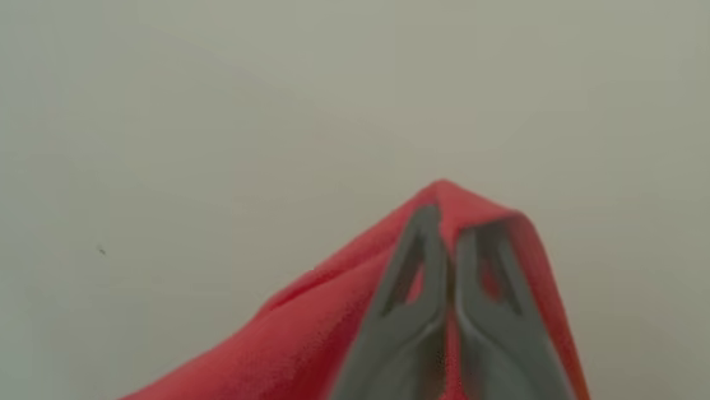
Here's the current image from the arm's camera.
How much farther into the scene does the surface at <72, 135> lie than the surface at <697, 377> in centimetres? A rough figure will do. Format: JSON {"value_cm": 8}
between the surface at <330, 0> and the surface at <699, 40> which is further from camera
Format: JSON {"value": "surface at <330, 0>"}
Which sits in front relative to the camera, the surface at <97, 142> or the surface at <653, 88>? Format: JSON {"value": "surface at <653, 88>"}
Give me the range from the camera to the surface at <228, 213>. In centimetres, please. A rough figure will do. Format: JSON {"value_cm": 46}
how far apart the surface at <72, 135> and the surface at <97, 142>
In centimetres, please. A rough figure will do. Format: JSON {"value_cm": 2}
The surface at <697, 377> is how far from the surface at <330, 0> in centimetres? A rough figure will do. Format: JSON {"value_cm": 35}
